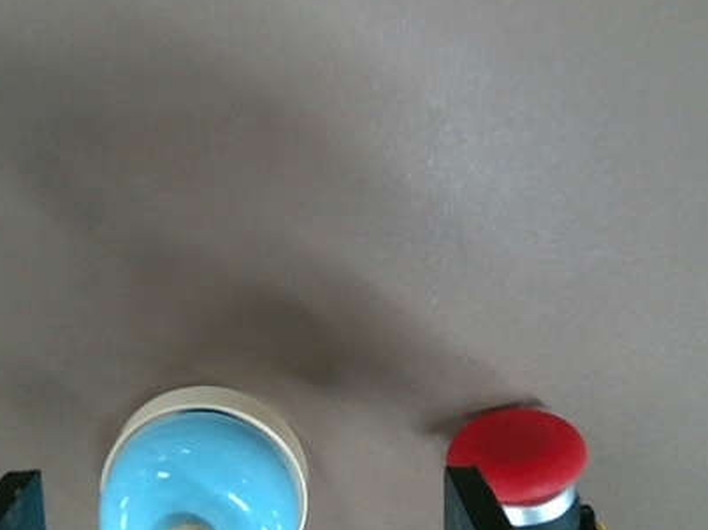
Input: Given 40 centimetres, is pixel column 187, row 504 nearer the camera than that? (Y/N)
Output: Y
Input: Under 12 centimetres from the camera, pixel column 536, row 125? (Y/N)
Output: N
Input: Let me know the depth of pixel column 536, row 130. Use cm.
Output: Pixel column 536, row 130 sits about 19.5 centimetres away.
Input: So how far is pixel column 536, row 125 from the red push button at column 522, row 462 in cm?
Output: Straight line: 9.2 centimetres.
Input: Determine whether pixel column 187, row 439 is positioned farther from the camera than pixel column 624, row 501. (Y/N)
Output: N
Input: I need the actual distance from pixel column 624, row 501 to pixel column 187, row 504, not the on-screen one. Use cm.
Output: It comes to 13.5 centimetres.
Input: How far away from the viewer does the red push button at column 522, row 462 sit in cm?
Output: Roughly 18.7 centimetres.
